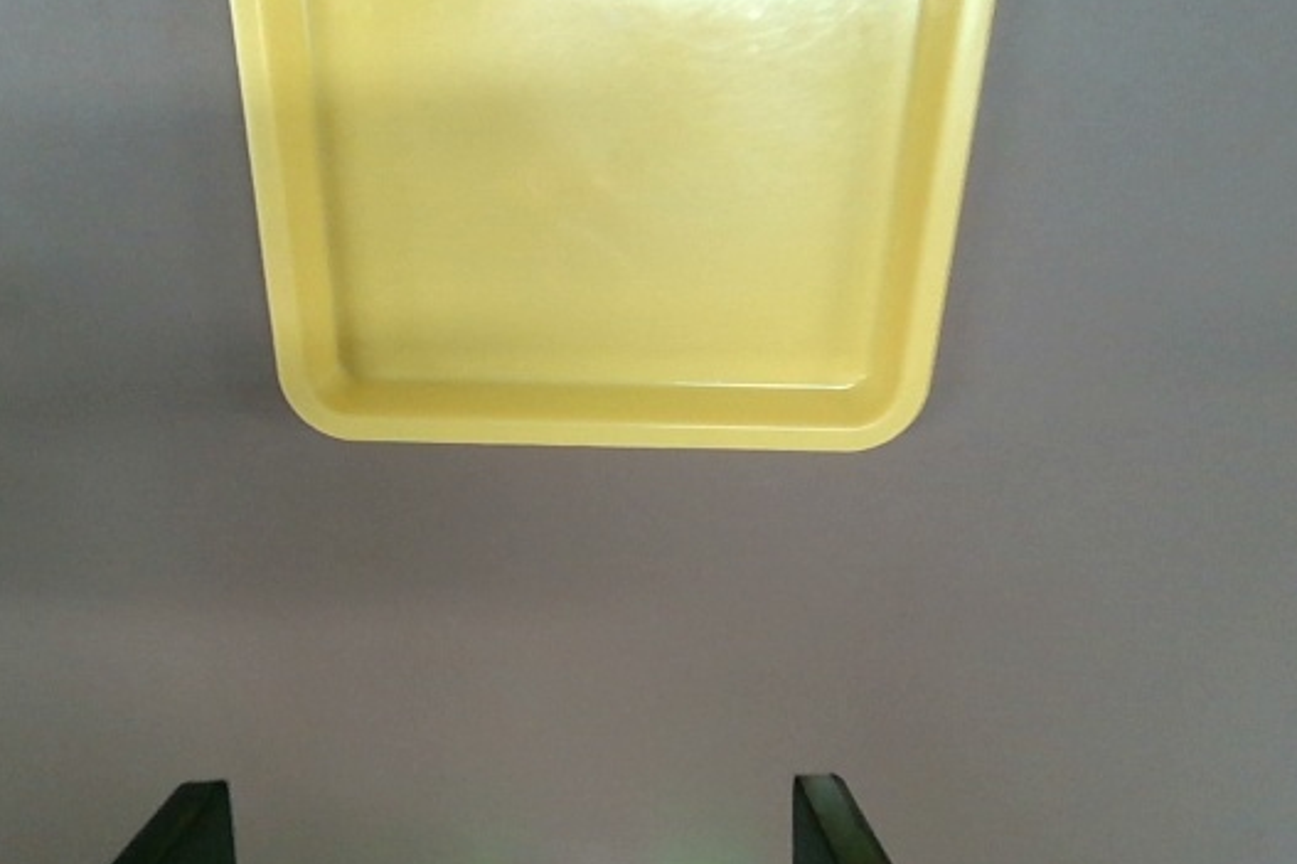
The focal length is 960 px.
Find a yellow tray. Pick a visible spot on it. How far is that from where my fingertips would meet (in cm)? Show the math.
Where the fingertips would meet: pixel (513, 793), depth: about 16.4 cm
Yellow tray: pixel (611, 136), depth: about 46.1 cm
Forward = object depth - fingertip depth = 46.1 - 16.4 = 29.7 cm
Right of the fingertips: about 2.8 cm
Down from the fingertips: about -21.0 cm
Straight-line distance = sqrt(forward^2 + right^2 + down^2) = sqrt(29.7^2 + 2.8^2 + (-21.0)^2) = 36.5 cm
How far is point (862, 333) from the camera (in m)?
0.496
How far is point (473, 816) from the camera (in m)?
0.650
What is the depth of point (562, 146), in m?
0.464
